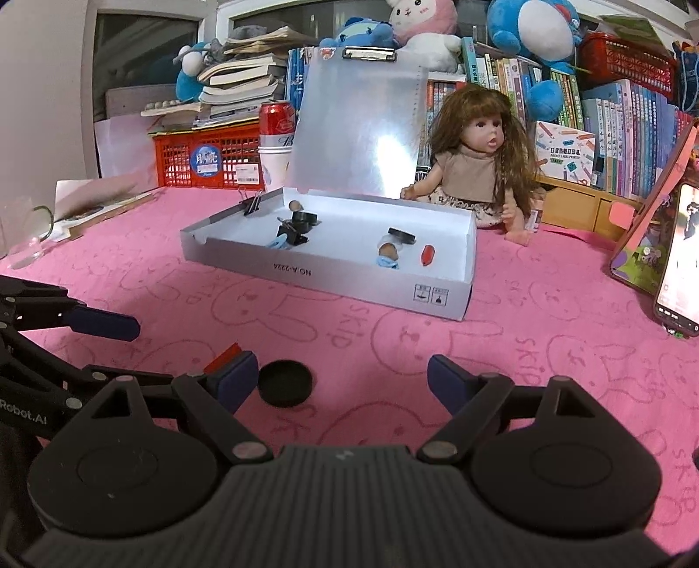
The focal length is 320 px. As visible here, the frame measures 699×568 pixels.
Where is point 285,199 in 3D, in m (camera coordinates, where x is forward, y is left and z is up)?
(0.523, 0.099, 0.130)

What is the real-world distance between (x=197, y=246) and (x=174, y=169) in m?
0.555

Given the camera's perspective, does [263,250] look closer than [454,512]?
No

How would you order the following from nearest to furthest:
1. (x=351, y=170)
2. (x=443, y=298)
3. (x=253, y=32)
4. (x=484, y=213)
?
(x=443, y=298) → (x=484, y=213) → (x=351, y=170) → (x=253, y=32)

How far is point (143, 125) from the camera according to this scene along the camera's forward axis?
66.1cm

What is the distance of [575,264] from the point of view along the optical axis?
0.370m

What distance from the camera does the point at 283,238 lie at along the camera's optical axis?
0.360 meters

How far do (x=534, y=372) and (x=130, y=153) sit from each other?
90.8 cm

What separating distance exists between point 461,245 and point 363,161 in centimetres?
24.5

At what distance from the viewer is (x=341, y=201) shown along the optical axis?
0.491 metres

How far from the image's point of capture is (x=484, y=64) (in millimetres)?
482

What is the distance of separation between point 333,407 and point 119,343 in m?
0.180

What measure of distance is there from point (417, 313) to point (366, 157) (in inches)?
14.31

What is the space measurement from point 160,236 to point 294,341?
1.026ft

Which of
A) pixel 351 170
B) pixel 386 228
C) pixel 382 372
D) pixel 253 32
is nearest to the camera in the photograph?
pixel 382 372

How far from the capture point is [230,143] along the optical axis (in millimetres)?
645

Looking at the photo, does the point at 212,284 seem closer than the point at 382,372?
No

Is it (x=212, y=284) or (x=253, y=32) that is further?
(x=253, y=32)

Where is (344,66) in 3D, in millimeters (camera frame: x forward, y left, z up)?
(522, 2, 399)

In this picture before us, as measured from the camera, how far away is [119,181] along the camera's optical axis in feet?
1.806

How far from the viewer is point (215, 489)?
45 mm

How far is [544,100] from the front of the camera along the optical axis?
1.380 feet

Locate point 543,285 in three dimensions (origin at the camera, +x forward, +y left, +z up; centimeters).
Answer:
(31.6, -22.0, -0.8)
